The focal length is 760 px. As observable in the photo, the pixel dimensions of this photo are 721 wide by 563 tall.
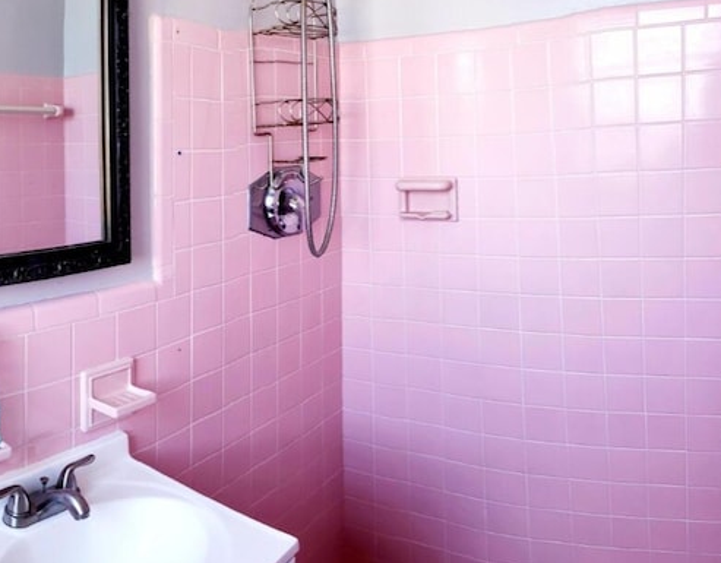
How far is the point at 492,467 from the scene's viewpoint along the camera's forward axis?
1.98m

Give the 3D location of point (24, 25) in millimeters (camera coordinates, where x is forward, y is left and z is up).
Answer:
(1205, 533, 406)

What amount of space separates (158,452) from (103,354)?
256mm

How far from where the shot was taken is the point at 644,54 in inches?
68.9

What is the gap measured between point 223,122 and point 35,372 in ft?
2.15

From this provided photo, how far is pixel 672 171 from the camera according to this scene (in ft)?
5.80

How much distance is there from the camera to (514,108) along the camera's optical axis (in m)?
1.85

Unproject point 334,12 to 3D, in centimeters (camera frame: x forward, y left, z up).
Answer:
(186, 6, 64)

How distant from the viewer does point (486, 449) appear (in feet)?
6.51

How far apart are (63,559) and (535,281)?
1229 millimetres

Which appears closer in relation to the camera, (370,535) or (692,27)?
(692,27)

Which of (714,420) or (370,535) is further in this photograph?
(370,535)

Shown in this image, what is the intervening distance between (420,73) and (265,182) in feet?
1.66

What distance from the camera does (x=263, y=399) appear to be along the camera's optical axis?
1777 mm

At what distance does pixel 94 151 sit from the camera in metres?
1.30

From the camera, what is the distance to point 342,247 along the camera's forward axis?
2078 mm

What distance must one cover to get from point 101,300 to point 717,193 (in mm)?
1335

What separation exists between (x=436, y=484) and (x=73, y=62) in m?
1.38

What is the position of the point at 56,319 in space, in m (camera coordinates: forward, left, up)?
(1.24, 0.50, -0.06)

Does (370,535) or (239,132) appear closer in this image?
(239,132)

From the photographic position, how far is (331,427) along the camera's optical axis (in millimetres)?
2087
